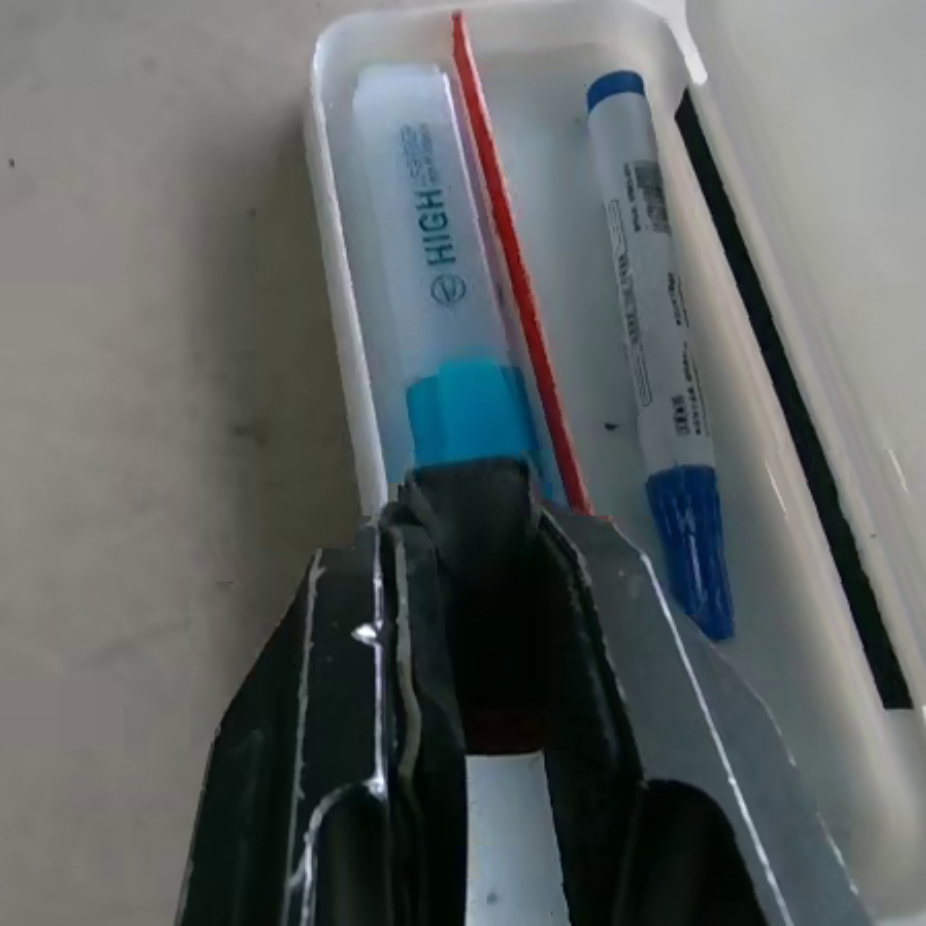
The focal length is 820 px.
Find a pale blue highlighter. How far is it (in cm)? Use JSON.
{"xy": [430, 244], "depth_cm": 17.0}
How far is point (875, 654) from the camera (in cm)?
14.6
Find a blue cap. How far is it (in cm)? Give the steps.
Pixel: (691, 543)
Opposite edges: (664, 557), (722, 550)
Size in pixels = sqrt((722 - 664)^2 + (557 - 550)^2) = 58 px
Actual size: about 1.0 cm
Depth = focal length * actual size / size in pixels = 820 * 1.0 / 58 = 14.1 cm
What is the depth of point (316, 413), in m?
0.171
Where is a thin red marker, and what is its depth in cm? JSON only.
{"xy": [502, 225], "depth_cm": 17.2}
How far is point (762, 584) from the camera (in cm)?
15.5
